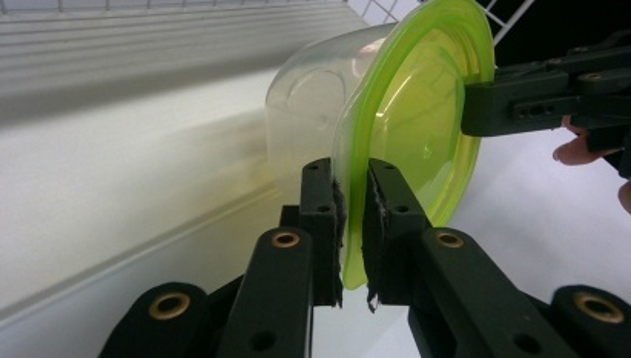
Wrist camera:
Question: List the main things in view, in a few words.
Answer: lidded plastic container, two grippers, white wire rack, fingers, white surfaces

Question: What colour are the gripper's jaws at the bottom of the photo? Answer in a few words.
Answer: black

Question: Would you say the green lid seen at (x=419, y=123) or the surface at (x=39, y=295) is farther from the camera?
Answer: Of the green lid seen at (x=419, y=123) and the surface at (x=39, y=295), the camera is farther from the green lid seen at (x=419, y=123).

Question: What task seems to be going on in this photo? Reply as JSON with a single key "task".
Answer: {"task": "handling a lidded plastic container with two grippers"}

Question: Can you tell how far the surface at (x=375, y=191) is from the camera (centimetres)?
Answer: The camera is separated from the surface at (x=375, y=191) by 9.0 centimetres.

